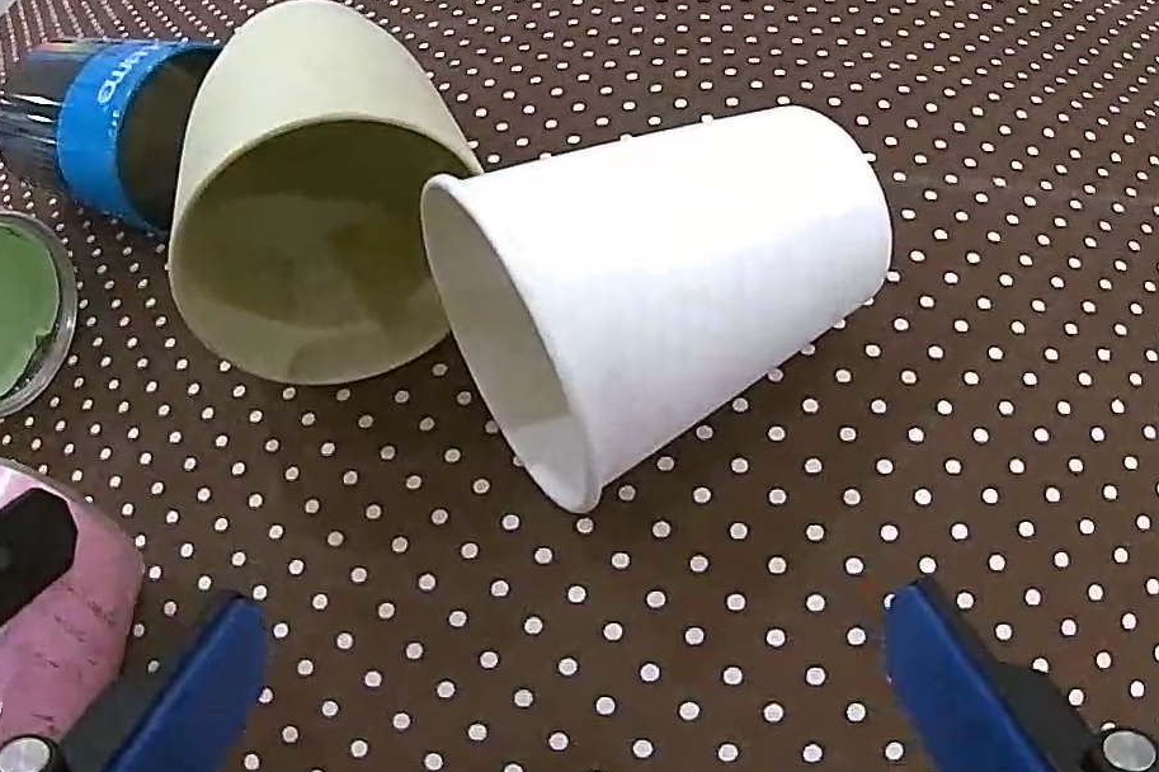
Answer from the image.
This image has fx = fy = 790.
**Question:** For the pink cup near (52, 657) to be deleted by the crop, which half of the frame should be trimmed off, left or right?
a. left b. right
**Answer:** a.

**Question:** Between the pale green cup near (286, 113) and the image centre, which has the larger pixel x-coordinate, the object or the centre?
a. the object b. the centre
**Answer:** b.

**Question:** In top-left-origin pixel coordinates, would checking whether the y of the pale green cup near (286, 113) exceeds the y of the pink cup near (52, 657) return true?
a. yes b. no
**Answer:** b.

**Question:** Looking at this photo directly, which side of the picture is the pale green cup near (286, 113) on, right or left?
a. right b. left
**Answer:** b.

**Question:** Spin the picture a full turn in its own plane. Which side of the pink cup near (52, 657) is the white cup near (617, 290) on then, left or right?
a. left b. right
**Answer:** b.

